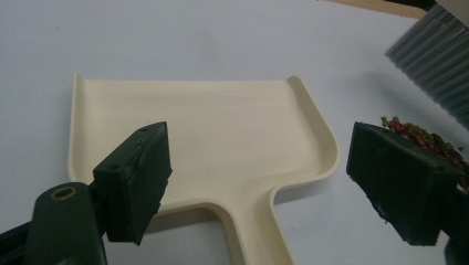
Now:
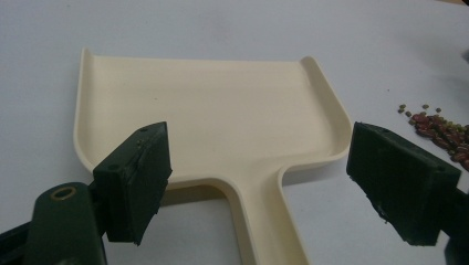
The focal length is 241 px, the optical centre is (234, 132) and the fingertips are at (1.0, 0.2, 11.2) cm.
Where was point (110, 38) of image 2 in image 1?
[101, 61]
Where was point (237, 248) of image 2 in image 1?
out of view
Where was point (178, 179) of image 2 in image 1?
[172, 204]
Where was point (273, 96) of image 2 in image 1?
[262, 115]
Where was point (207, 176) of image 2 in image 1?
[200, 199]
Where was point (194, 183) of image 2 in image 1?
[187, 207]
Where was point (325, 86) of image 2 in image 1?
[311, 105]
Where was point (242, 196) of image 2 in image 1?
[235, 217]
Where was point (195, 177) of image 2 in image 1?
[188, 201]
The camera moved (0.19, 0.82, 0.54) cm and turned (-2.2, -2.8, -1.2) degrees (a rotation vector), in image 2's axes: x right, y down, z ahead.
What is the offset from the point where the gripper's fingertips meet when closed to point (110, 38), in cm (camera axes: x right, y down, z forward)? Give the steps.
Same point in image 1: (101, 61)
Lens distortion: small, but the parallax is too slight for a reliable depth
Depth ≈ 18.2 cm
Right of the camera ≈ -9.5 cm
Down from the camera ≈ -7.2 cm
From the fingertips = (right, down, depth) - fingertips = (-9.5, -7.2, 18.2) - (1.0, 0.2, 11.2) = (-10.5, -7.4, 7.0) cm
Between the fingers? no
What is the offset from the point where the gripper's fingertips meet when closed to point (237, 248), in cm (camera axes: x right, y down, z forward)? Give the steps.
Same point in image 1: out of view, so can't triangulate
Depth ≈ 12.5 cm
Right of the camera = (x - centre x) × depth / focal length = (237 - 234) × 12.5 / 241 = 0.2 cm
Down from the camera = (y - centre y) × depth / focal length = (248 - 132) × 12.5 / 241 = 6.0 cm
From the fingertips = (right, down, depth) - fingertips = (0.2, 6.0, 12.5) - (1.0, 0.2, 11.2) = (-0.8, 5.8, 1.3) cm
Between the fingers? no
